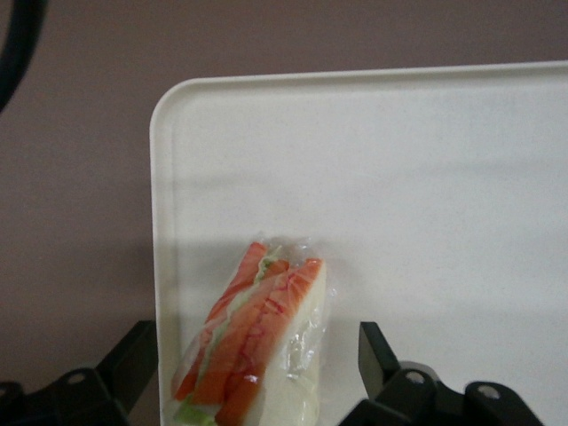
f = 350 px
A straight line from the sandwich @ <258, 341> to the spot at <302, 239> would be 8.6 cm long.
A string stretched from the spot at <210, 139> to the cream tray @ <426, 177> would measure 14.4 cm.
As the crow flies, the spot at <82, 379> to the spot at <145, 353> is 3.3 cm.
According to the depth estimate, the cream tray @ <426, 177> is 22.0 cm from the camera.
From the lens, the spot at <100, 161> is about 24.4 cm away.
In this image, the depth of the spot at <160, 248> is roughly 23.4 cm.
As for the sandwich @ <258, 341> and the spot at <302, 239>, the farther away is the spot at <302, 239>.
